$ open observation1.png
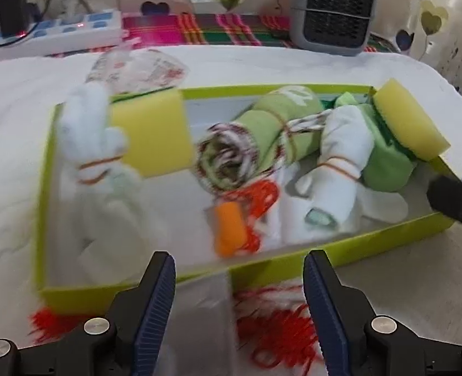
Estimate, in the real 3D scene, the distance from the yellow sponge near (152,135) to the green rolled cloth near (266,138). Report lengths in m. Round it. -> 0.07
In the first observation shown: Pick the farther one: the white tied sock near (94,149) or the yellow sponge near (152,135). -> yellow sponge
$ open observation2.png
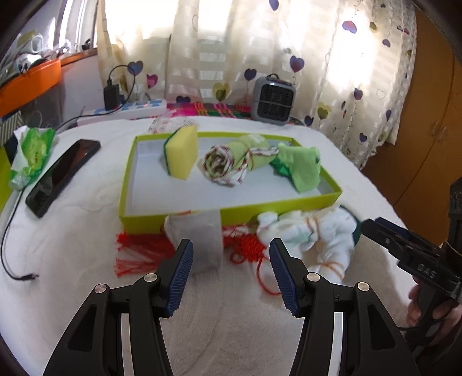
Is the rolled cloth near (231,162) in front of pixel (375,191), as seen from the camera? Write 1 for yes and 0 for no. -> 1
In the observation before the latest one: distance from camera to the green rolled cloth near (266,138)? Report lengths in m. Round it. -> 0.20
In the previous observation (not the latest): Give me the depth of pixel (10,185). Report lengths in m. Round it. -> 0.21
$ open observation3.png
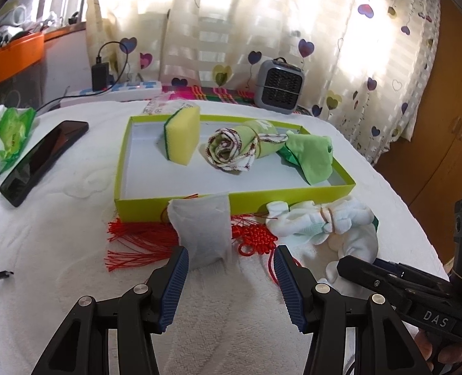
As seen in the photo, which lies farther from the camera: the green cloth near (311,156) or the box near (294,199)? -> green cloth
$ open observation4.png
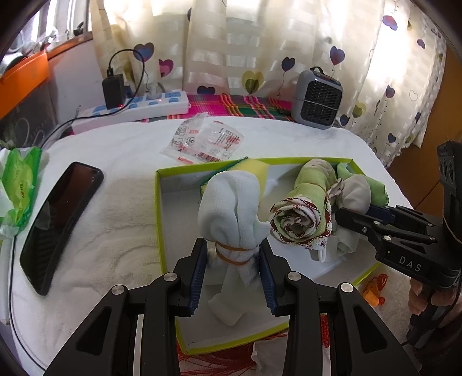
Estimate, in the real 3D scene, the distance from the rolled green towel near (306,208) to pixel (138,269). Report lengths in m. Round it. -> 0.15
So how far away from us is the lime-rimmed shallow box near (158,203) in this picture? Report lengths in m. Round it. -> 0.14
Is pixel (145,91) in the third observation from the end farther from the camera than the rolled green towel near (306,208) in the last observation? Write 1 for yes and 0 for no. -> 1
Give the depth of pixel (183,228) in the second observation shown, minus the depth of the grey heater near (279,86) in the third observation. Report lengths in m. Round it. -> -0.29
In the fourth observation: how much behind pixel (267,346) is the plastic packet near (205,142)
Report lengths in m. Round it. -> 0.15
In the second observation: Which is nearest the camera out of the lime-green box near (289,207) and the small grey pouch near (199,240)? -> small grey pouch
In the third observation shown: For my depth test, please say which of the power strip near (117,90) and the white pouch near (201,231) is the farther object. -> power strip
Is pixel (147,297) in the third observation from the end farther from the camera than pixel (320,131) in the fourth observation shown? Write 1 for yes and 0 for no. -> 0
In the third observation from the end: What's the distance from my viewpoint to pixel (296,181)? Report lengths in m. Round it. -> 0.25
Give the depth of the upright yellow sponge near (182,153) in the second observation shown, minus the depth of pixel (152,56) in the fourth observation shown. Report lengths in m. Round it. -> -0.06
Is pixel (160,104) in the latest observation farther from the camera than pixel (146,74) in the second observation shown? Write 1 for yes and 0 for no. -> 0
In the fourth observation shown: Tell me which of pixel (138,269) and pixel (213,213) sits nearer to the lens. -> pixel (213,213)
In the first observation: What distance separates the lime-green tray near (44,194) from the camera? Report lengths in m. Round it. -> 0.17
